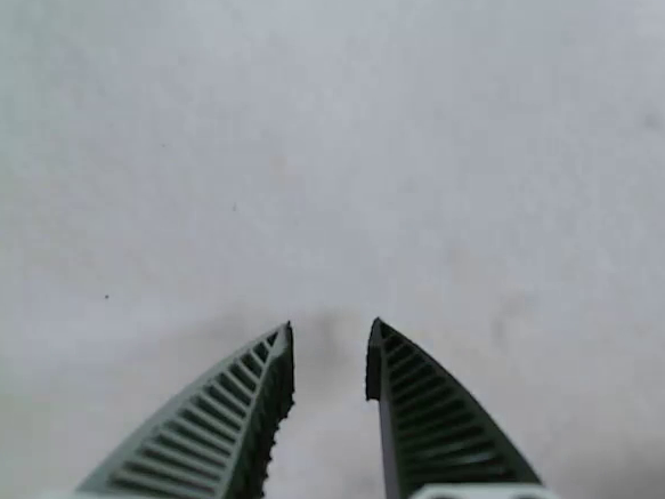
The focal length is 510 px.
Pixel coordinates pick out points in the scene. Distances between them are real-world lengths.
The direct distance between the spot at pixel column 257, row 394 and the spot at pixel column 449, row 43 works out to nine centimetres.
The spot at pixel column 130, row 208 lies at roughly thirteen centimetres from the camera.
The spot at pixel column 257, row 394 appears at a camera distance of ten centimetres.
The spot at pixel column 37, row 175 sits twelve centimetres from the camera.
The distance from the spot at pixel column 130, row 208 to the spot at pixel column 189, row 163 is two centimetres.
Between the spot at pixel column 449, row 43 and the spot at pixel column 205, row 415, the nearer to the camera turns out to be the spot at pixel column 205, row 415.
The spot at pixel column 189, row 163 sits thirteen centimetres from the camera.
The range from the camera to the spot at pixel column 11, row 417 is thirteen centimetres.
